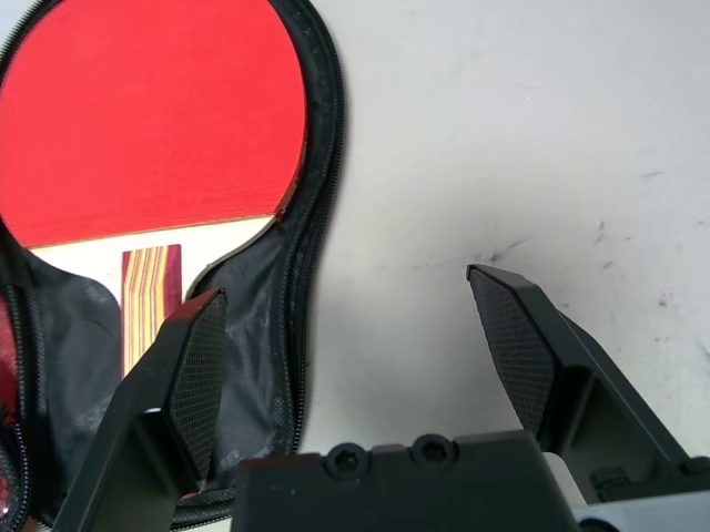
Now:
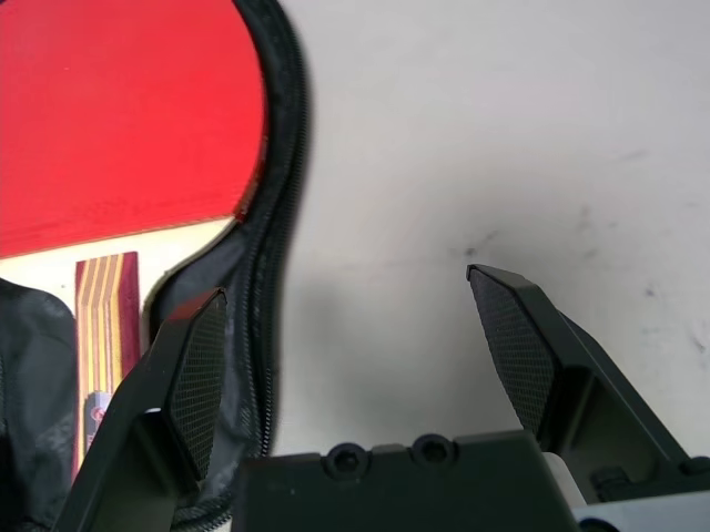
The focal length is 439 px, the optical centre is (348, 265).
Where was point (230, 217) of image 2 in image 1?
[270, 216]
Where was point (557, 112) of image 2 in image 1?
[579, 131]
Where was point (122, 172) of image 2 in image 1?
[168, 169]
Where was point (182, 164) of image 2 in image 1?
[226, 164]
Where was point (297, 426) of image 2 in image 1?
[327, 416]
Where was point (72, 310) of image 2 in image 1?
[117, 297]
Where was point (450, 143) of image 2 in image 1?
[479, 156]
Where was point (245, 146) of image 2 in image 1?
[287, 150]
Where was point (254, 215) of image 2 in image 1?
[292, 215]
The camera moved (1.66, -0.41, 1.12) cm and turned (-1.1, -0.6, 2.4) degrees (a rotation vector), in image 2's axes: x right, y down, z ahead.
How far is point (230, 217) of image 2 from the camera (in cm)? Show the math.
In image 1: (270, 216)
Lens distortion: small
Without the rotation = (270, 216) rotated by (1.1, 0.6, -2.4) degrees = (272, 211)
Disparity in x = 272 − 230 = 42 px
Pixels from centre = 272 − 348 = -76 px
Depth = (focal length × move right − pixels from centre × move ahead) / disparity = (439 × 1.66 − (-76) × 1.12) / 42 = (728.74 − (-85.12)) / 42 = 813.86 / 42 = 19.4 cm
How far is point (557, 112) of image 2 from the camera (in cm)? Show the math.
In image 1: (579, 131)
Lens distortion: small
Without the rotation = (579, 131) rotated by (1.1, 0.6, -2.4) degrees = (580, 111)
Disparity in x = 580 − 557 = 23 px
Pixels from centre = 580 − 348 = 232 px
Depth = (focal length × move right − pixels from centre × move ahead) / disparity = (439 × 1.66 − 232 × 1.12) / 23 = (728.74 − 259.84) / 23 = 468.9 / 23 = 20.4 cm
